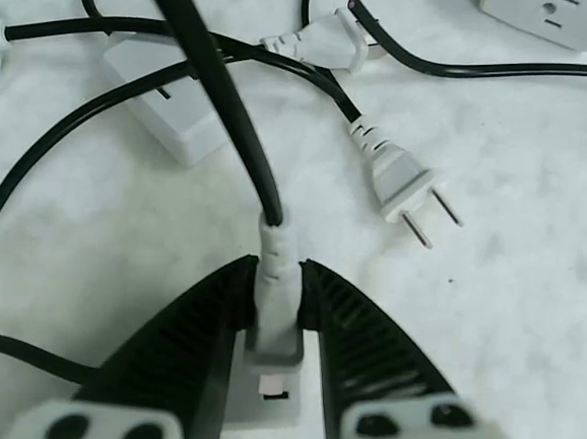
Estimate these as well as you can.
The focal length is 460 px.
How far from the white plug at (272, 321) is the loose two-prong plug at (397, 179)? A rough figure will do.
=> 67 millimetres
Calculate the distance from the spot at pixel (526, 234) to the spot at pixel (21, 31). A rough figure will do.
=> 196 millimetres
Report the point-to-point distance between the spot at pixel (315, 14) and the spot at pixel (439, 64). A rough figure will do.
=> 59 millimetres
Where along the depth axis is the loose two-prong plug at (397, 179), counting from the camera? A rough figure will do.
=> 155 millimetres
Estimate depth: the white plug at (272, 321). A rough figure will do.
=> 119 millimetres
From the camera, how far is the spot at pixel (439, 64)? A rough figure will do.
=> 180 millimetres
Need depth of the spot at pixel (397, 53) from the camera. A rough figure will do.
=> 170 millimetres
